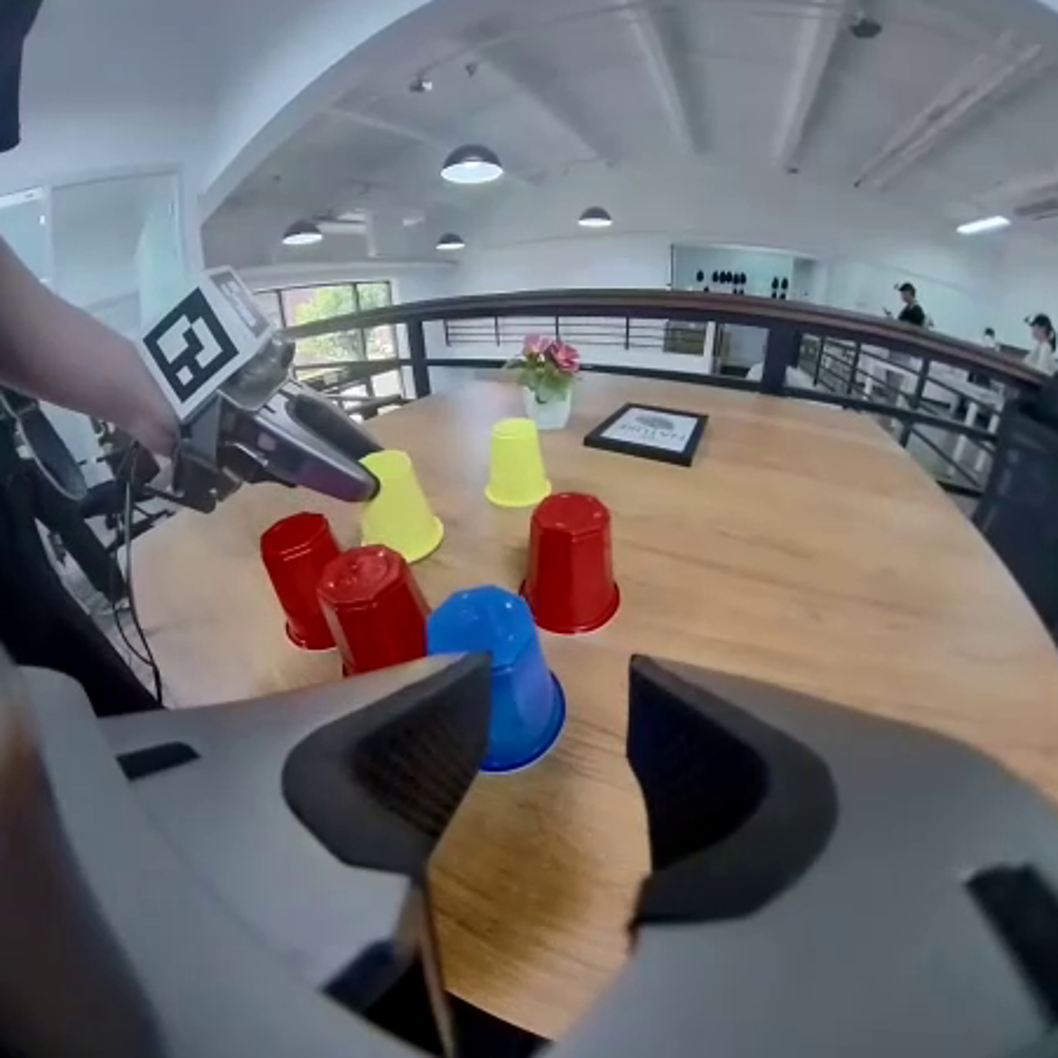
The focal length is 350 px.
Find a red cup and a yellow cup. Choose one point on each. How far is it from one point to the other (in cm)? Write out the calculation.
Red cup: pixel (571, 592), depth ≈ 22.2 cm
Yellow cup: pixel (399, 521), depth ≈ 26.7 cm
Difference across the image ≈ 14.0 cm
Depth difference = 26.7 - 22.2 = 4.5 cm
Straight-line distance = √(difference across the image² + depth difference²) = √(14.0² + 4.5²) = 14.7 cm
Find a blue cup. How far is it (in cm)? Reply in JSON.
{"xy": [536, 721], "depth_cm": 15.4}
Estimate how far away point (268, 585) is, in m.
0.26
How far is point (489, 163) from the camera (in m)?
2.18
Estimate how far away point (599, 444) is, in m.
0.49
